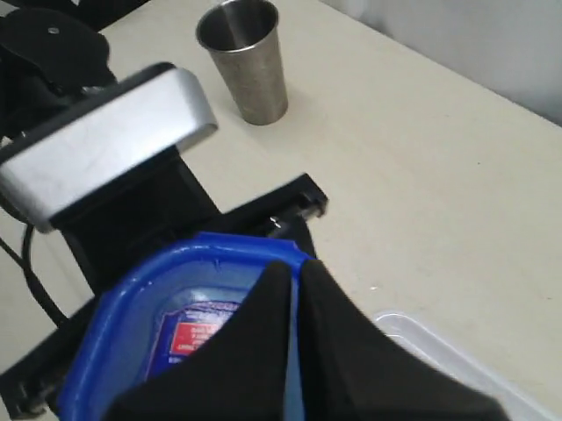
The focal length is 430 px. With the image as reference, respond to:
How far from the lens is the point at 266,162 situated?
491mm

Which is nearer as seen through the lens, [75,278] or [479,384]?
[479,384]

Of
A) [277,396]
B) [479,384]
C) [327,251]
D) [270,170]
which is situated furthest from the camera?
[270,170]

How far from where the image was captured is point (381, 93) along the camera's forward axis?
516mm

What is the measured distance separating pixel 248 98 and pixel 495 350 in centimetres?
34.0

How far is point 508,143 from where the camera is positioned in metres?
0.45

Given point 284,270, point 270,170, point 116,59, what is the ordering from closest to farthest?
point 284,270, point 270,170, point 116,59

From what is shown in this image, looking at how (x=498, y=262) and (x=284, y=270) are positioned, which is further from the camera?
(x=498, y=262)

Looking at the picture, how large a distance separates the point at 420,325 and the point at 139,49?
536mm

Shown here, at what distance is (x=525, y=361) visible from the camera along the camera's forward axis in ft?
1.11

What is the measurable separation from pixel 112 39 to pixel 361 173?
0.45m

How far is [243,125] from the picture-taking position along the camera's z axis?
527 millimetres

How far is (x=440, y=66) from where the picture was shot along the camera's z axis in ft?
1.71

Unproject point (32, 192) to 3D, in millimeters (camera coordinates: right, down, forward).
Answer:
(-67, 0, 119)

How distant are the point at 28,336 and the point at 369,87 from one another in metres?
0.46

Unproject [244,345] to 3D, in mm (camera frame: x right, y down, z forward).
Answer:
(-6, 26, 73)

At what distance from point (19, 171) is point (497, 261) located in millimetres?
381

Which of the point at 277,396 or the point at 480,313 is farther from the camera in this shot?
the point at 480,313

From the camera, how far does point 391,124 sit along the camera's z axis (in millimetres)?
488

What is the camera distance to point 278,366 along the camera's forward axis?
0.07 m

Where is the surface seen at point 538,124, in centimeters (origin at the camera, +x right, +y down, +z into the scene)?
(26.9, -7.1, 45.5)

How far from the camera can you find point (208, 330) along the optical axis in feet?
0.45

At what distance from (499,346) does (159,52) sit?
1.826 feet
